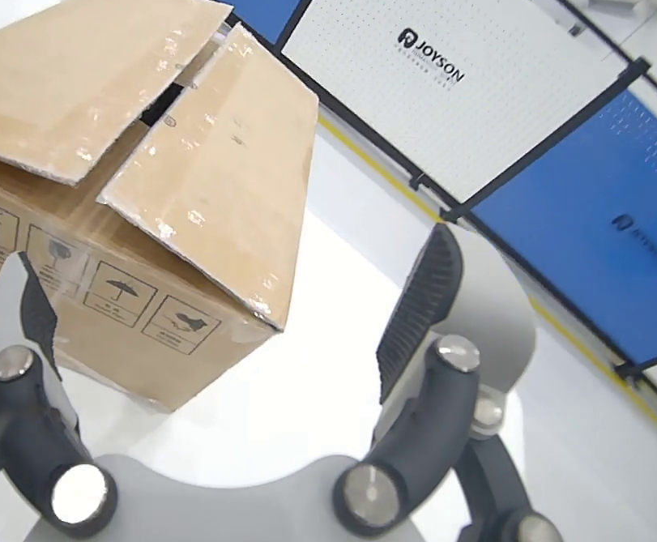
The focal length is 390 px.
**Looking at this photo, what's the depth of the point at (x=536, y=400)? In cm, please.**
196.8 cm, roughly.

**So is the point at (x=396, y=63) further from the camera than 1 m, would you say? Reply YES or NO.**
YES

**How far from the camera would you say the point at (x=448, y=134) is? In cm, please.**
234.1 cm from the camera.

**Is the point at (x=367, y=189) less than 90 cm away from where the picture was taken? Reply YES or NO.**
NO

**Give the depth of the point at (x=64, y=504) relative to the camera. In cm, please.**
About 5.1 cm from the camera.

